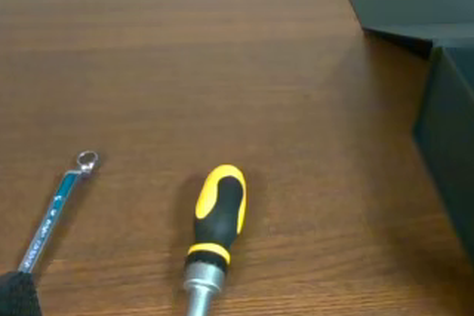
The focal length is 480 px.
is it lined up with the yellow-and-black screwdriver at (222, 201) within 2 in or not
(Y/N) N
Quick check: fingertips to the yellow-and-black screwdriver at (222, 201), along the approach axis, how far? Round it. roughly 17 cm
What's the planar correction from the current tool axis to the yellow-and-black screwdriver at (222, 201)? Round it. left by 3 cm and down by 10 cm
